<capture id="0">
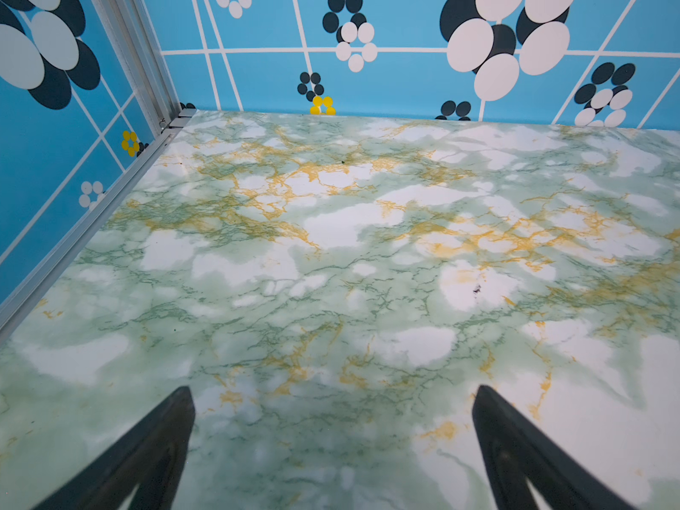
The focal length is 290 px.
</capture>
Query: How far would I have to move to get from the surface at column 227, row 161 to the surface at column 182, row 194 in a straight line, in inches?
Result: 2.5 in
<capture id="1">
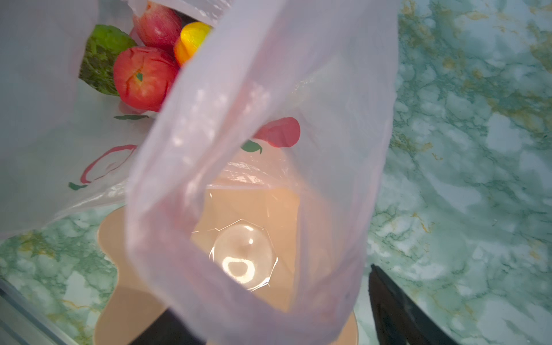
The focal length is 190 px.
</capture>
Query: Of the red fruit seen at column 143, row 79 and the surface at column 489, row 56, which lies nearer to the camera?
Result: the red fruit seen at column 143, row 79
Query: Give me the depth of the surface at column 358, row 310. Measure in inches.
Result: 8.9 in
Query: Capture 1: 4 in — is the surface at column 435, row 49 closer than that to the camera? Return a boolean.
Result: false
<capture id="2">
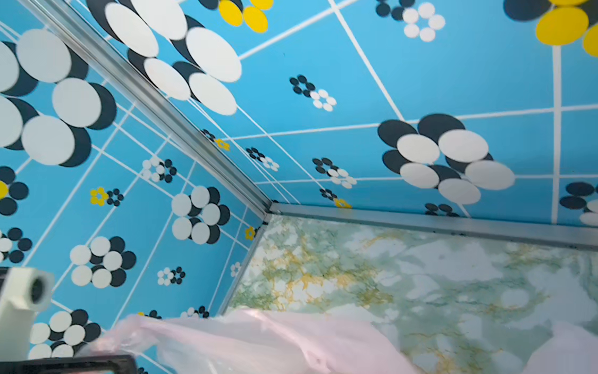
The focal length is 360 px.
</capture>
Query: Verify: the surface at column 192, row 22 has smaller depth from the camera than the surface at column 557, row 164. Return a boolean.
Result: false
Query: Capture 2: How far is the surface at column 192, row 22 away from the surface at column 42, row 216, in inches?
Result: 15.7 in
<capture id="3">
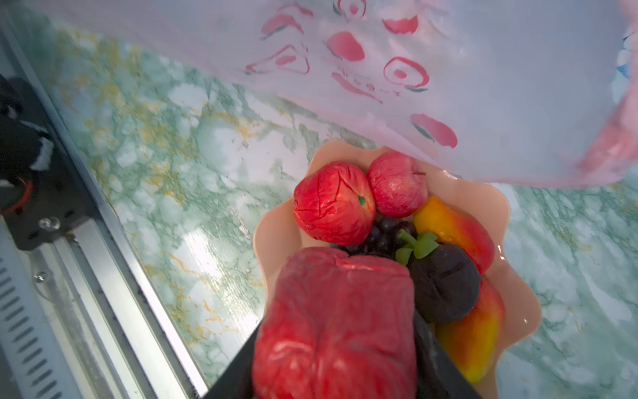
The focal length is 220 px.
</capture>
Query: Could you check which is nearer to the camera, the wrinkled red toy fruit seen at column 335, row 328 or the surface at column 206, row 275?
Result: the wrinkled red toy fruit seen at column 335, row 328
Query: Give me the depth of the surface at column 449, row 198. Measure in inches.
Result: 9.5 in
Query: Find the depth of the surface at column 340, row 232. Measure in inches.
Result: 6.8 in
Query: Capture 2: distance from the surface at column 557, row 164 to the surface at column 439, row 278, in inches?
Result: 7.5 in
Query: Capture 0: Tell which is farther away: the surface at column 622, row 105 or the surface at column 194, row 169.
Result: the surface at column 622, row 105
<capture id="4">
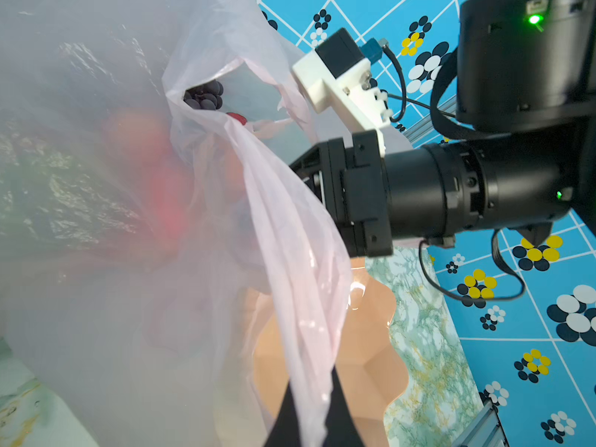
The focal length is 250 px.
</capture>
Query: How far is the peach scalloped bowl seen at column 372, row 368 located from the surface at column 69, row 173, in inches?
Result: 15.5 in
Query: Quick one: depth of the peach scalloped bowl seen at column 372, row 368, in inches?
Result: 13.4 in
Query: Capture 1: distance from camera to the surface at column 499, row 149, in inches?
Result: 9.0 in
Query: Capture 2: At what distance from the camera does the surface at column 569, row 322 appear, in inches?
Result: 16.1 in
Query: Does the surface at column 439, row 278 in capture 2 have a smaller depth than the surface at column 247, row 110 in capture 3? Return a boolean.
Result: false
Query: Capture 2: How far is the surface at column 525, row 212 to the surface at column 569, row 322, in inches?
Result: 5.8 in
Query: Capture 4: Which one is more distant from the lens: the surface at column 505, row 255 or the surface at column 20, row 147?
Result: the surface at column 505, row 255
